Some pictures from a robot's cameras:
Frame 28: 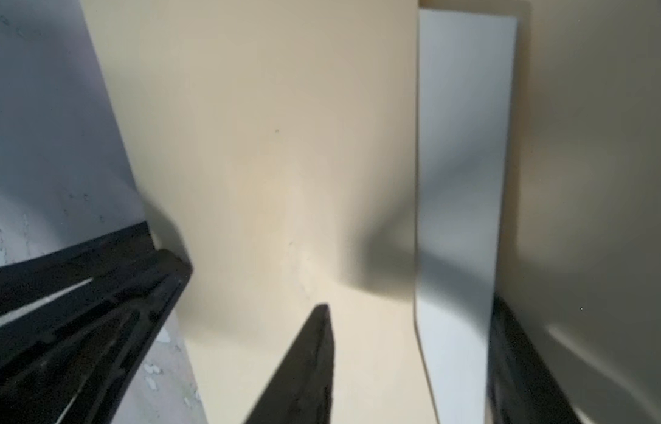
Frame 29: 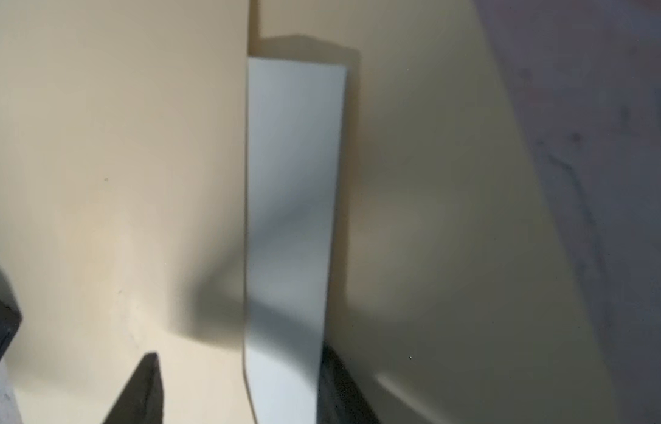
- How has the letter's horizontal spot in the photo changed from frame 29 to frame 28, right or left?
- Right.
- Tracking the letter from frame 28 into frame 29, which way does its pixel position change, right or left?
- Left.
